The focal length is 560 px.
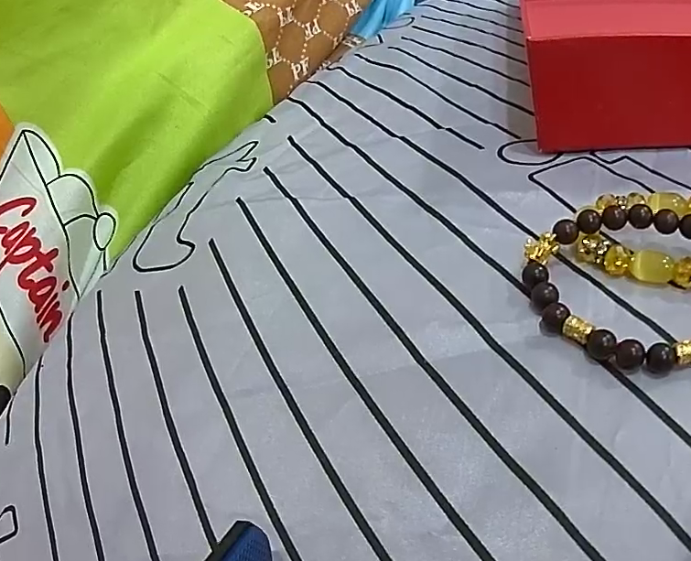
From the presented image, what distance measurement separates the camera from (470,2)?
0.400m

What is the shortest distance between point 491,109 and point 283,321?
0.144 meters

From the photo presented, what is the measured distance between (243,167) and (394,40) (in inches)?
6.40

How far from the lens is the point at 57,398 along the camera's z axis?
19.6 cm

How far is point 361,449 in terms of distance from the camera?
13.9 centimetres

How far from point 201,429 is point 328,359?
0.144 feet

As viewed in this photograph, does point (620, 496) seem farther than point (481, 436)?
No

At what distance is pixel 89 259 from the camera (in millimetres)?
269

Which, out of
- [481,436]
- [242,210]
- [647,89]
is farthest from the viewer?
[242,210]

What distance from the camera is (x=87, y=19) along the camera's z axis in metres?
0.271

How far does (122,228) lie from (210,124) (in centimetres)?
7.4

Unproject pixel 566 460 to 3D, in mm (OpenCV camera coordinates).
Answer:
(51, 42, 118)

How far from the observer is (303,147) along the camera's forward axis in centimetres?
27.1

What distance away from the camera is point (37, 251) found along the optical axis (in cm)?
24.7

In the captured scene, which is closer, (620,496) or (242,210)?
(620,496)

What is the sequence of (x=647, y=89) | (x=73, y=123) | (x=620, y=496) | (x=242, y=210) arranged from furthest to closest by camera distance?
(x=73, y=123), (x=242, y=210), (x=647, y=89), (x=620, y=496)

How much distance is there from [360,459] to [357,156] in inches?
5.83

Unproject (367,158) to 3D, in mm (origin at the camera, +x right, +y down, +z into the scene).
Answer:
(8, -53, 243)

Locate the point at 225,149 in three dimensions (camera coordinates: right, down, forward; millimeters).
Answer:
(-69, -73, 305)

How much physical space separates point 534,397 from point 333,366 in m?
0.059

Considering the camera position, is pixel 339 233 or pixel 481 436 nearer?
pixel 481 436

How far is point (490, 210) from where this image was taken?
19.2 centimetres

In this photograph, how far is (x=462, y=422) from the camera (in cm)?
13.5
